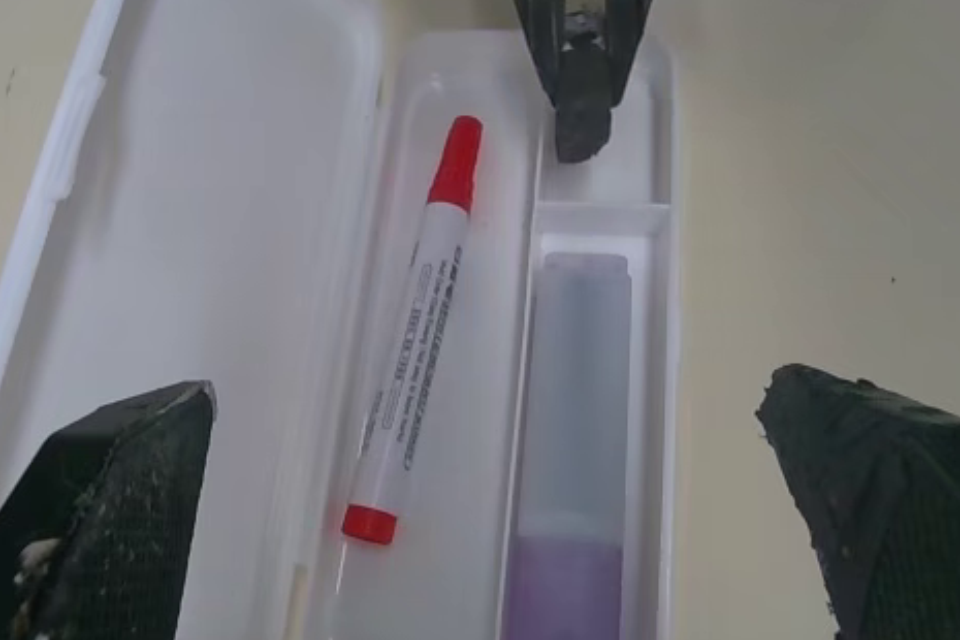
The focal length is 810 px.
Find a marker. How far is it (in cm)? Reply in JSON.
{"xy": [393, 428], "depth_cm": 21.3}
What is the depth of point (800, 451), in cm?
9.5
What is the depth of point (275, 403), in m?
0.217
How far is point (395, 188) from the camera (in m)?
0.247
